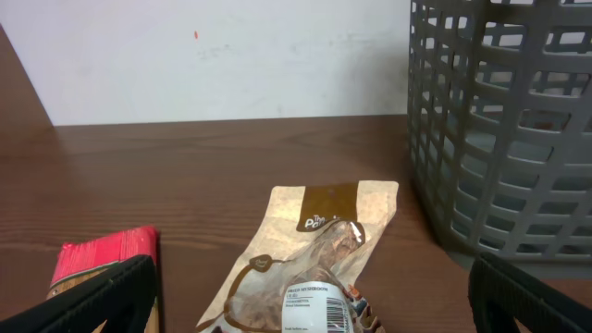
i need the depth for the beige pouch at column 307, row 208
The beige pouch sits about 36 centimeters away.
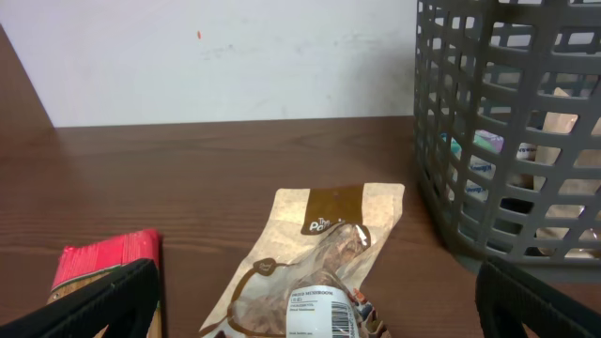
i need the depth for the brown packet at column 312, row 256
The brown packet at column 312, row 256 sits about 29 centimeters away.
